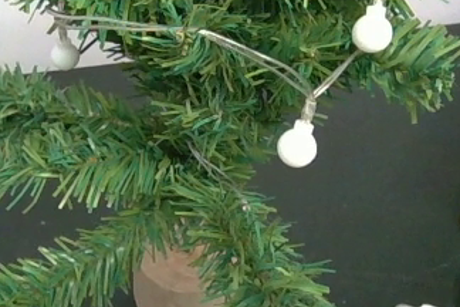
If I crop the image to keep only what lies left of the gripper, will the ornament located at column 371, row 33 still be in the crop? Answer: no
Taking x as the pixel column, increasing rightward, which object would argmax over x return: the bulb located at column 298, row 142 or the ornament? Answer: the ornament
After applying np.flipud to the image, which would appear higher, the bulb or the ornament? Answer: the bulb
